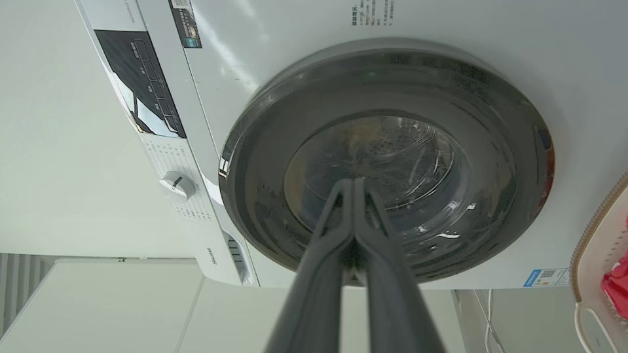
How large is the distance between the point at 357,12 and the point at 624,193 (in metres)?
0.437

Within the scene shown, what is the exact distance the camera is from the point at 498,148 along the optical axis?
0.400m

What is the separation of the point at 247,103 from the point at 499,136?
329 millimetres

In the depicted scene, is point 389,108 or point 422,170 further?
point 422,170

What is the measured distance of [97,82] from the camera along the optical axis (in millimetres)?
1066

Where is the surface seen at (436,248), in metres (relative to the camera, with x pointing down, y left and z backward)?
(0.131, -0.223, -0.574)

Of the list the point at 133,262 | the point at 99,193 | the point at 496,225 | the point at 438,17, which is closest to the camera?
the point at 438,17

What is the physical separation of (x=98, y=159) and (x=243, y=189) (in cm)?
103.9

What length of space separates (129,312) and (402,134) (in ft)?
4.493

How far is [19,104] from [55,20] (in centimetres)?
36.1

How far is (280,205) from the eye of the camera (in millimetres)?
538

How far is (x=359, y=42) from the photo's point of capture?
14.18 inches

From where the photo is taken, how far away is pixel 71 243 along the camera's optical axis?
5.226 feet

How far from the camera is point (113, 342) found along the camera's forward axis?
1264 millimetres

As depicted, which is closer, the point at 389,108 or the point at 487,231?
the point at 389,108

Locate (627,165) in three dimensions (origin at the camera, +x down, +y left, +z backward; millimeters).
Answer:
(-16, -485, -441)

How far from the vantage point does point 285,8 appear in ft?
1.169

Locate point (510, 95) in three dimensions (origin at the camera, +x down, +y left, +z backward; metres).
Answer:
(-0.093, -0.222, -0.342)

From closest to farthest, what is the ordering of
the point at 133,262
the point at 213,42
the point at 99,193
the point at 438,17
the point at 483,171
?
the point at 438,17
the point at 213,42
the point at 483,171
the point at 99,193
the point at 133,262

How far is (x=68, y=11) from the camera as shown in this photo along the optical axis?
93.8 centimetres

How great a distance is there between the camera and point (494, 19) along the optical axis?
0.339m

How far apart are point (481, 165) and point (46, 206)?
1.690 meters

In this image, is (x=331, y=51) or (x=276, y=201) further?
(x=276, y=201)
